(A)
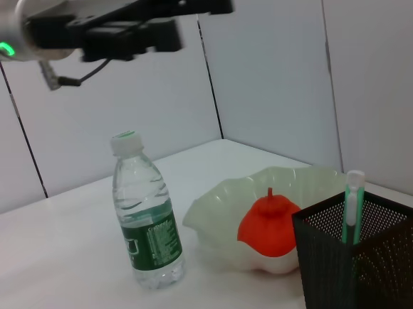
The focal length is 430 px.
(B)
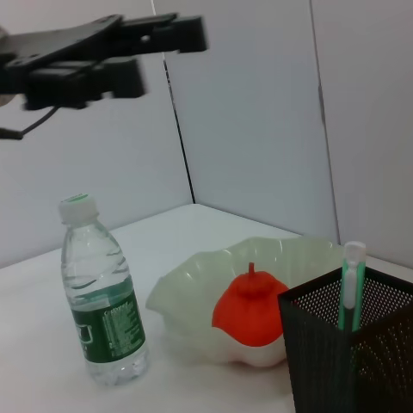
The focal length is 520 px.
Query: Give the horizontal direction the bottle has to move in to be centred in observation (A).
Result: Right
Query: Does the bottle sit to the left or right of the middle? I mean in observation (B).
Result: Left
